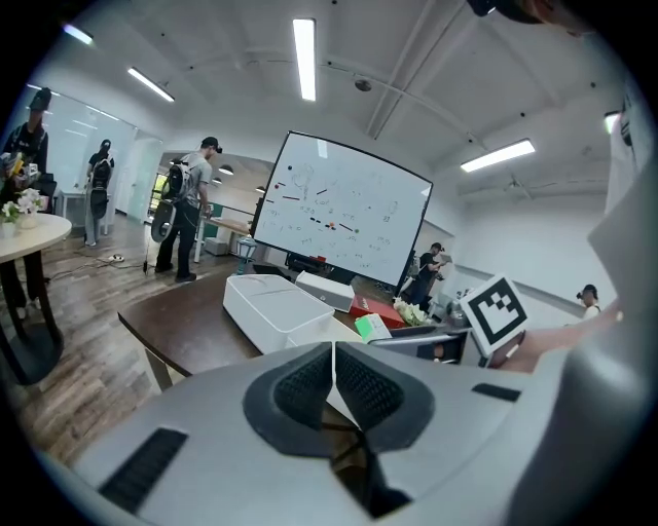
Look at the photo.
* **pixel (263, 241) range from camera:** 3.5 feet
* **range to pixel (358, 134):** 8.5 feet
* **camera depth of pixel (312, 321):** 1.1 feet
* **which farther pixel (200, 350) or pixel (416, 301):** pixel (416, 301)
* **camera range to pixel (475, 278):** 8.2 feet
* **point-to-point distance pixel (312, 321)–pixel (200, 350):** 0.8 feet
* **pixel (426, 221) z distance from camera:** 10.0 feet
